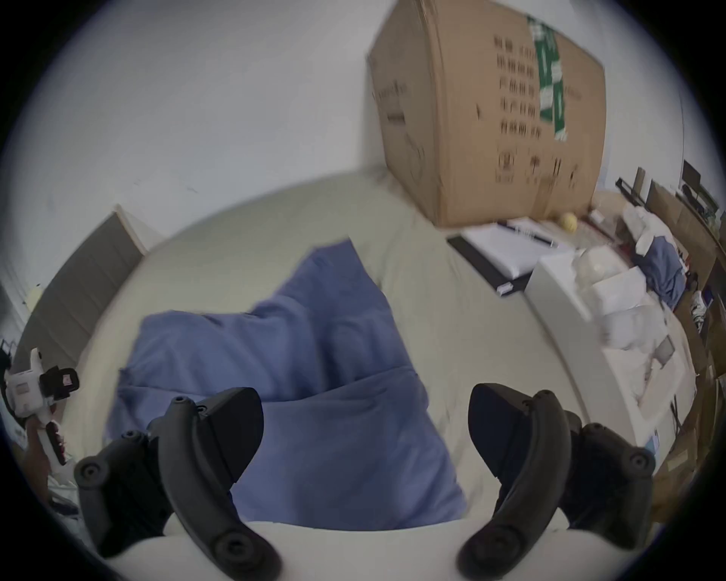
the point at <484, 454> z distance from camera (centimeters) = 7
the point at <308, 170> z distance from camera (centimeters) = 82
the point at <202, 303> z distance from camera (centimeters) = 36
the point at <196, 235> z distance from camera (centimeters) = 69
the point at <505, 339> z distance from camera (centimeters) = 22
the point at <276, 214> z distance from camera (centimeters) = 60
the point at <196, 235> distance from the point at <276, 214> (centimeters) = 42
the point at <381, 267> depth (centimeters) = 35
